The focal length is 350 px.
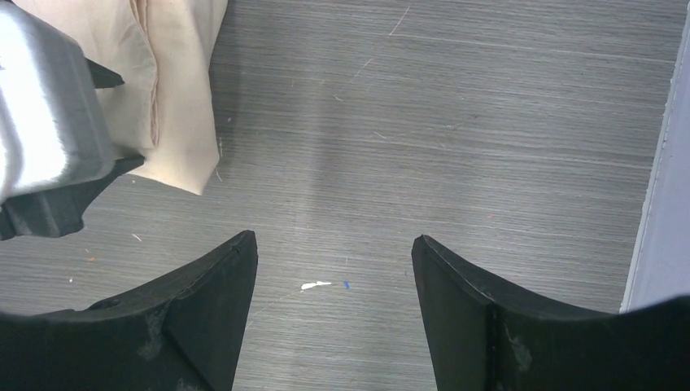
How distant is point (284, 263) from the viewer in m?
0.318

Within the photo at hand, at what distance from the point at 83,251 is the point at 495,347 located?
1.193 feet

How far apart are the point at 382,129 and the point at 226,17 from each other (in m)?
0.161

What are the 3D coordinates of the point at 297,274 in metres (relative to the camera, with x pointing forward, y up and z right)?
(0.319, -0.067, -0.039)

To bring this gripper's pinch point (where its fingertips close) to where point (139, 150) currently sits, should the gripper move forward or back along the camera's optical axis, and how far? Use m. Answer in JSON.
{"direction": "forward", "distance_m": 0.076}

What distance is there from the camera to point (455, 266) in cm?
10.3

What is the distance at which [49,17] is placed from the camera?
0.777 feet

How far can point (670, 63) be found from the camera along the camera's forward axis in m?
0.293

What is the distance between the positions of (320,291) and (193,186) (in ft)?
0.474

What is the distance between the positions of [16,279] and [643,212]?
1.875 ft

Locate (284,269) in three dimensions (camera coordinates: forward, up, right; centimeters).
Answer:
(31.9, -6.3, -5.1)

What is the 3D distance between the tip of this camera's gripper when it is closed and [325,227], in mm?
165

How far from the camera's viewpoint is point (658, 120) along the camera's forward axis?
29.9 cm

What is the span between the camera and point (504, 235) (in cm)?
31.2

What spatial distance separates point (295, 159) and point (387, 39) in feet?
0.417

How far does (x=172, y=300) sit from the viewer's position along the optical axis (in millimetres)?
78

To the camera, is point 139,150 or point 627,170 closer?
point 139,150

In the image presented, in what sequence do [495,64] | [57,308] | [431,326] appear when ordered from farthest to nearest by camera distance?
[57,308] > [495,64] > [431,326]

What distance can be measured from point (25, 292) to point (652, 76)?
58.9 cm

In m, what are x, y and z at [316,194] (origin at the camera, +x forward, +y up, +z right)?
(0.310, 0.005, -0.022)

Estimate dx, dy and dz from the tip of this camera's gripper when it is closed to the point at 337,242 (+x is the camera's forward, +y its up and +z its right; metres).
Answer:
(0.166, -0.020, 0.000)

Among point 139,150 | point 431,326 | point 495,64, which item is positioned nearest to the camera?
point 431,326

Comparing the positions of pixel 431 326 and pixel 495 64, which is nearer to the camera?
pixel 431 326

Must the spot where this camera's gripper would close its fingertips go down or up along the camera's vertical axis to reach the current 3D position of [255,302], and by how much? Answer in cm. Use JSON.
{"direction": "down", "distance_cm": 7.6}

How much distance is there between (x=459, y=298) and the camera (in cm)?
9.2

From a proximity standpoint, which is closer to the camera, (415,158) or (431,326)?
(431,326)

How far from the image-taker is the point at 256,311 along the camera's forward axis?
0.324m
